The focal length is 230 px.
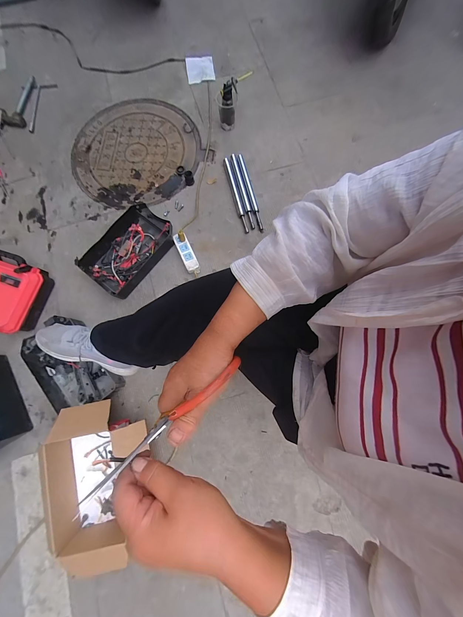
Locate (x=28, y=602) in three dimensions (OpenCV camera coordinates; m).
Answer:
(-0.674, 0.976, 0.772)

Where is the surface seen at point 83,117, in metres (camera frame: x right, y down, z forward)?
(-0.760, -0.981, 1.195)

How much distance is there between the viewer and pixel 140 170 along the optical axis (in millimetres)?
1086

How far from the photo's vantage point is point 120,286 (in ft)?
3.042

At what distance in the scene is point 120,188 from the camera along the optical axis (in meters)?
1.073

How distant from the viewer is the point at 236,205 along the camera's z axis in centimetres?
102.0

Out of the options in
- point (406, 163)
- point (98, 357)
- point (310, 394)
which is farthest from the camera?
point (98, 357)

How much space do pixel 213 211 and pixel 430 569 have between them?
106.7 centimetres

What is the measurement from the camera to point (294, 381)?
42.1 cm

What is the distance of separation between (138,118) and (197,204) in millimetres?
574

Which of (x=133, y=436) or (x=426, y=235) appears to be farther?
(x=133, y=436)

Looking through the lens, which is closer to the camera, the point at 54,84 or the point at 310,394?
the point at 310,394

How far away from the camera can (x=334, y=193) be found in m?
0.255

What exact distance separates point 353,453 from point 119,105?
1635mm

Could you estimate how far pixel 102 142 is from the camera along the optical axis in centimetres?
112.6

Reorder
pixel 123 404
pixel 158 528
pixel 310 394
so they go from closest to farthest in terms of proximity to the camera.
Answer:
pixel 158 528
pixel 310 394
pixel 123 404

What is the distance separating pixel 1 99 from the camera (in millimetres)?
1210

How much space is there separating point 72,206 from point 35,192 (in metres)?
0.206

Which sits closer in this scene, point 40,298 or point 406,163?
point 406,163

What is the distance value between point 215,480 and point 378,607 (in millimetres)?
733

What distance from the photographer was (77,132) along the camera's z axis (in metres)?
1.147

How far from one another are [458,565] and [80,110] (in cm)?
182.2

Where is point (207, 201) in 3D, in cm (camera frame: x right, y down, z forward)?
(-10.6, -47.1, 102.1)
